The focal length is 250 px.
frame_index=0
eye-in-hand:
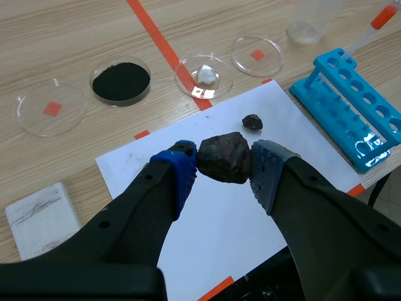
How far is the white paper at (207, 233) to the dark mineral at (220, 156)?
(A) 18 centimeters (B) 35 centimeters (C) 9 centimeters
A
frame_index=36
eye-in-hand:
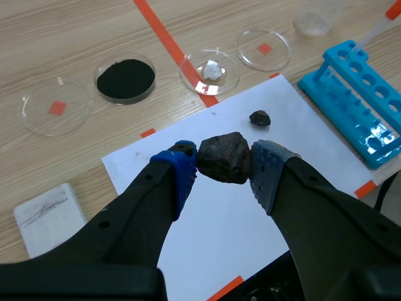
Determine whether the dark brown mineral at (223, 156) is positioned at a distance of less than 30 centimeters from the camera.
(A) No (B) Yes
B
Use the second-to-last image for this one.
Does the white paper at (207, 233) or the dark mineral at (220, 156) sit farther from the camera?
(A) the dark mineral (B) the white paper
B
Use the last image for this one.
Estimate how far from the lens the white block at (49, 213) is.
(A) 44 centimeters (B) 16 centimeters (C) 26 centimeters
C
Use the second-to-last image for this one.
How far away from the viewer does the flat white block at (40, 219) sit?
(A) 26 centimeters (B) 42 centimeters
A
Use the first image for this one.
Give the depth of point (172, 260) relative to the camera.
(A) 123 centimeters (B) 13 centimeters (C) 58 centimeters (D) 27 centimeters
D
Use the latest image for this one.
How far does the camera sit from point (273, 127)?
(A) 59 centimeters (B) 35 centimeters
B
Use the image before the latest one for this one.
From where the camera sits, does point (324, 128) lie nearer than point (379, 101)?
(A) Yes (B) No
B
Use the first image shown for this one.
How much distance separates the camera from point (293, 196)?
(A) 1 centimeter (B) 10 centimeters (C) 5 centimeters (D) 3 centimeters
B
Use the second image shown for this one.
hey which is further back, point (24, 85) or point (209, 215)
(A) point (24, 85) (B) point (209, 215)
A
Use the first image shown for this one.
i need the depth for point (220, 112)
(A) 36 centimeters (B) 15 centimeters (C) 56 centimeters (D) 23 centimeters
A
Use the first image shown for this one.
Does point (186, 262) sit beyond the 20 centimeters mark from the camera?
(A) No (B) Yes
B
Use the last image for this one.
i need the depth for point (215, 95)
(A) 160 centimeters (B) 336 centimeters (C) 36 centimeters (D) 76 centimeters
C
